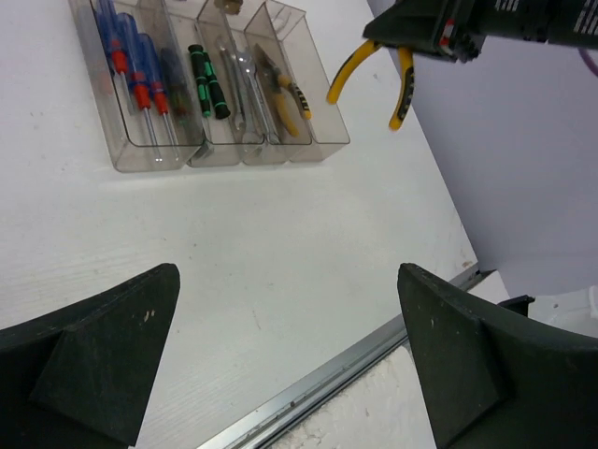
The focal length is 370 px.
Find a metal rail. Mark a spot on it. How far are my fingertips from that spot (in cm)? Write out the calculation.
Where the fingertips would meet: pixel (287, 269), depth ~ 14.9 cm
Metal rail: pixel (355, 369), depth ~ 47.7 cm
Forward = object depth - fingertip depth = 47.7 - 14.9 = 32.8 cm
Right of the fingertips ~ 7.7 cm
Down from the fingertips ~ 16.8 cm
Distance = sqrt(forward**2 + right**2 + down**2) = sqrt(32.8**2 + 7.7**2 + 16.8**2) = 37.6 cm
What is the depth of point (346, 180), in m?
0.587
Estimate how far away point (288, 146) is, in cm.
44.8
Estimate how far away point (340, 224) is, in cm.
54.5
